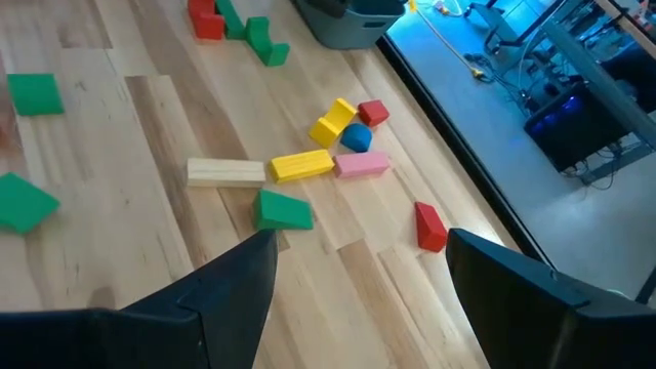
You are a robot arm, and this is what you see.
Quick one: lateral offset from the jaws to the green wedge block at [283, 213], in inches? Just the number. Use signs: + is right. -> -2.3
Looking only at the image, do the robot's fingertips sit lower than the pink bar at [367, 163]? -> yes
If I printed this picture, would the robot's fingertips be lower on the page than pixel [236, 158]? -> yes
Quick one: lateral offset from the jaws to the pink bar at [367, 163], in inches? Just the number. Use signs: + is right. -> 1.1
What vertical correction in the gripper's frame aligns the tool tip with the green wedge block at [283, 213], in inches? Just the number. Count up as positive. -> -3.2
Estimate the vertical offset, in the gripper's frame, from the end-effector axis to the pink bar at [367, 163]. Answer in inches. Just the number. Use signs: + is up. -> -2.5
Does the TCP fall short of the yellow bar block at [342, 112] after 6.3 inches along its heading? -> yes
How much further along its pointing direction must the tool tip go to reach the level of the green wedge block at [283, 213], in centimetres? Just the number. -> 19.3
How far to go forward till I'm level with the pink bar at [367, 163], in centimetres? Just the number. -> 29.6
